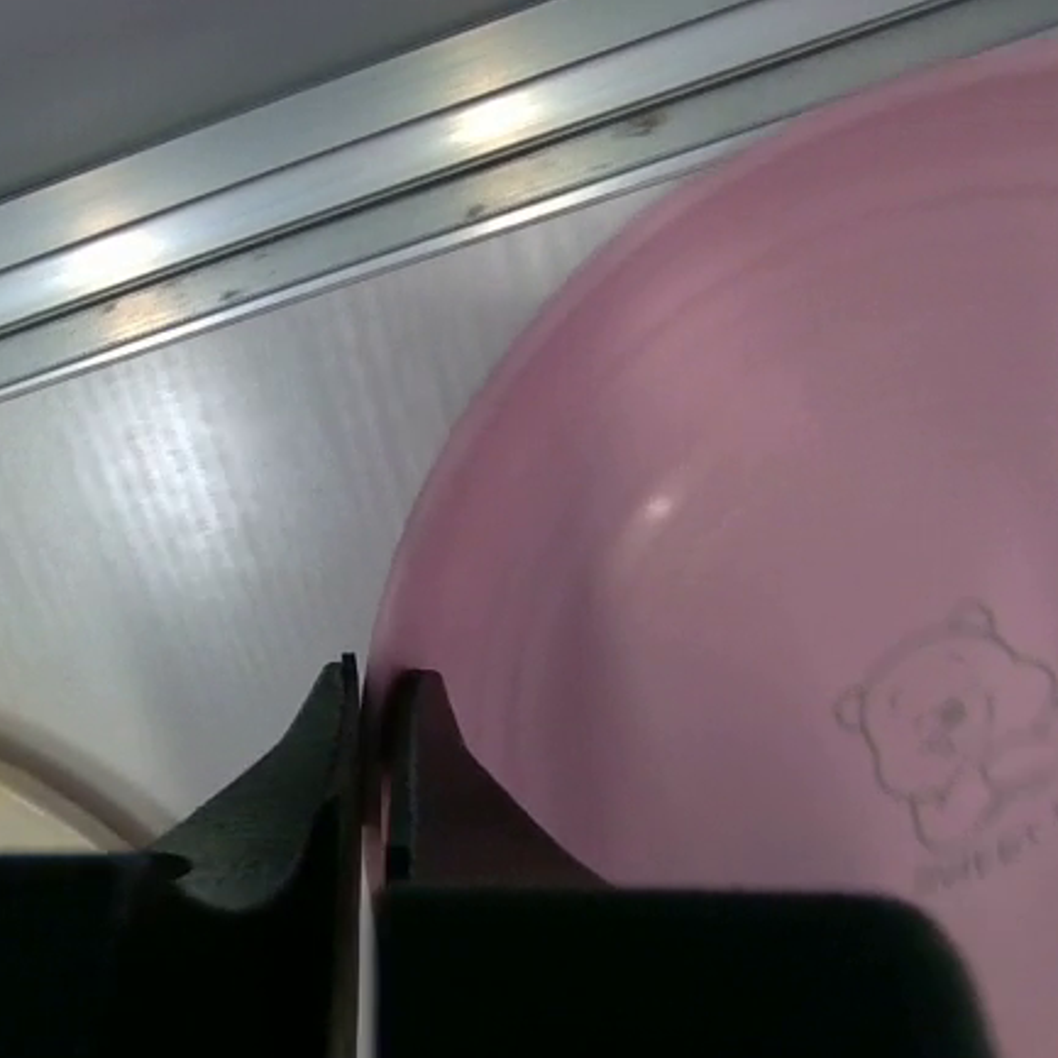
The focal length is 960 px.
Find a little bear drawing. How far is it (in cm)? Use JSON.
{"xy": [963, 724], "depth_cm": 15.1}
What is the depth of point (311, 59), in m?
0.154
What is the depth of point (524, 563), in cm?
15.0
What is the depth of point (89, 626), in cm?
16.9
